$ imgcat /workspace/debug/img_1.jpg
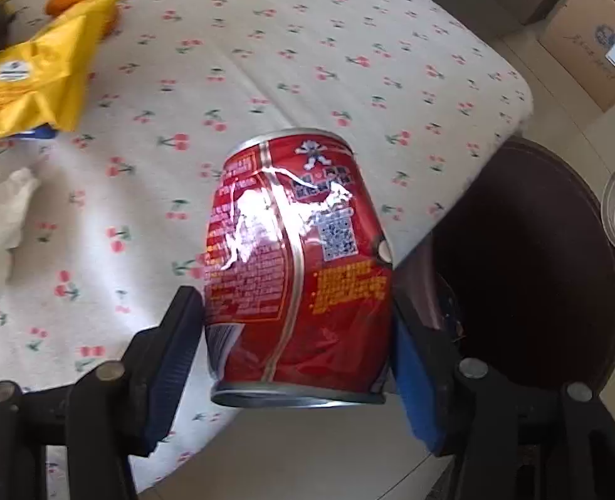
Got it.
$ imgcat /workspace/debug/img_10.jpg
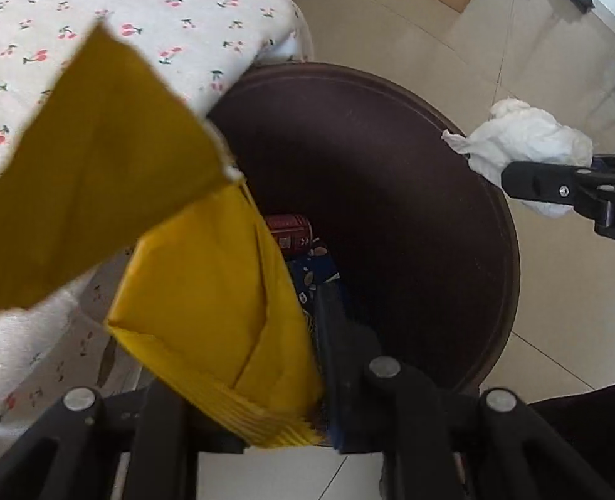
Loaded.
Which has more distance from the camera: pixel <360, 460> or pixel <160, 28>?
pixel <360, 460>

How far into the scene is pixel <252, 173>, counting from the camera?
approximately 14.0 in

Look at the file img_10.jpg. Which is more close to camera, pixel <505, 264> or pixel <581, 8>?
pixel <505, 264>

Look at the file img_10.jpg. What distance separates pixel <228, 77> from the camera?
approximately 8.1 in

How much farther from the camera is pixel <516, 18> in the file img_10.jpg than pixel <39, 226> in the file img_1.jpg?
34.0 in

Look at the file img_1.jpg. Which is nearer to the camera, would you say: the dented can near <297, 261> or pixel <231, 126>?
the dented can near <297, 261>

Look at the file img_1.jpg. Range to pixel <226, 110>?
approximately 8.6 in

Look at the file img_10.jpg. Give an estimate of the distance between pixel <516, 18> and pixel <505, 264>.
approximately 50.7 in

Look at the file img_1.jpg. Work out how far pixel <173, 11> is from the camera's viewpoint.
approximately 9.7 in

